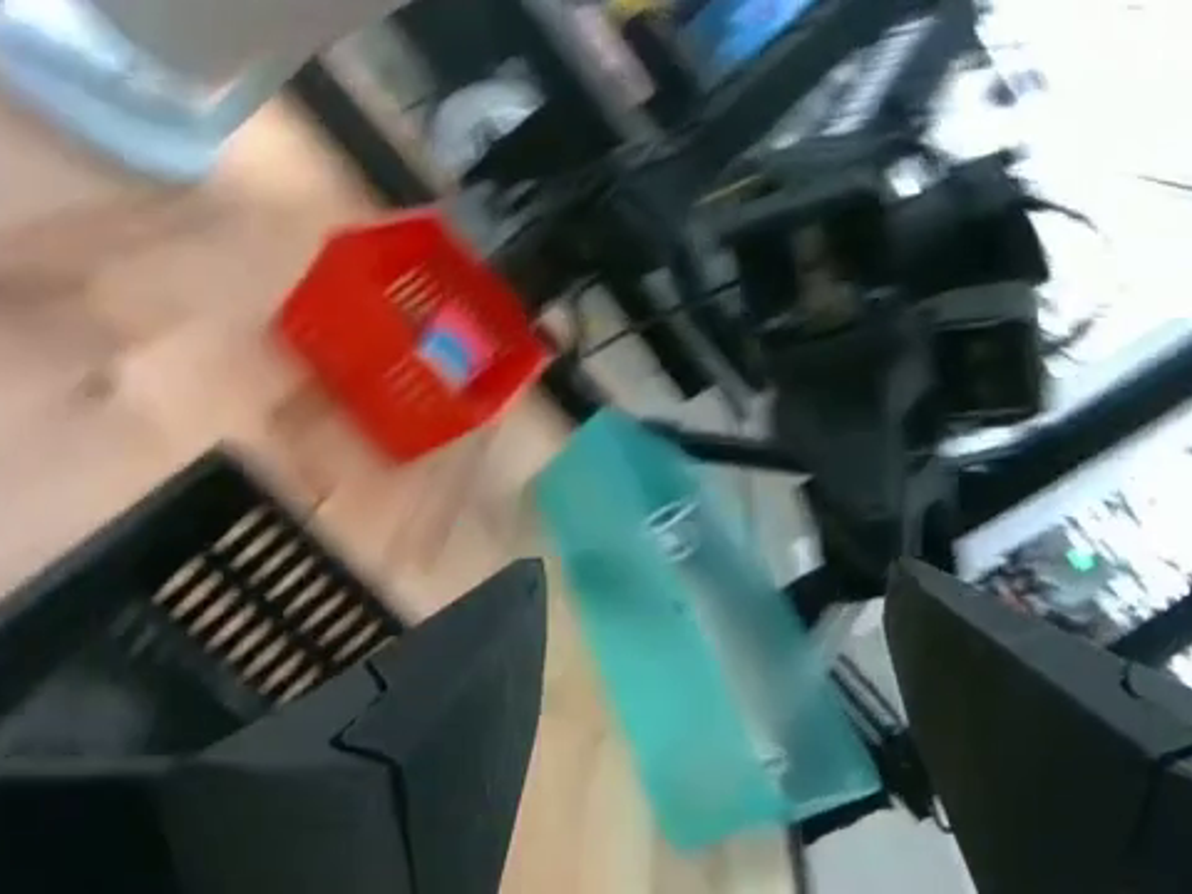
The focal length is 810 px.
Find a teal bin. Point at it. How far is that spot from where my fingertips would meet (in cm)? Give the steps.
Where the fingertips would meet: at (722, 594), depth ≈ 11.0 cm
Teal bin: at (748, 753), depth ≈ 38.0 cm
Ahead = object depth - fingertip depth = 38.0 - 11.0 = 27.0 cm
Right of the fingertips ≈ 3.8 cm
Down from the fingertips ≈ 12.3 cm
Straight-line distance = sqrt(ahead^2 + right^2 + down^2) = sqrt(27.0^2 + 3.8^2 + 12.3^2) = 29.9 cm
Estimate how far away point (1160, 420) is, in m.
0.596
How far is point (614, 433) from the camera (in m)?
0.517
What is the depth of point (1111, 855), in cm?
6.3
